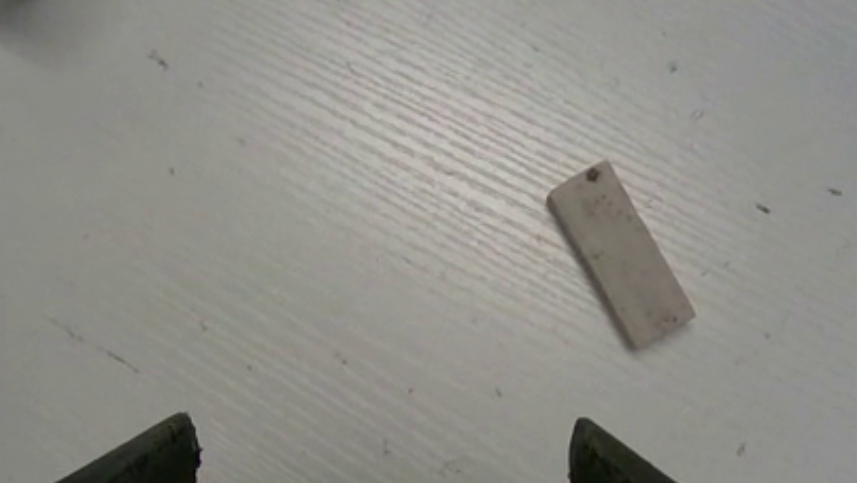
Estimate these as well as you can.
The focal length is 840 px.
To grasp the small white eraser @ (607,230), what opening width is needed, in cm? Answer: About 2.1 cm.
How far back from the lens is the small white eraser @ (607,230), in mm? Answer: The small white eraser @ (607,230) sits about 247 mm away.
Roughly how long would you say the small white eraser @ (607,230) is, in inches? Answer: Roughly 2.1 in at its longest.
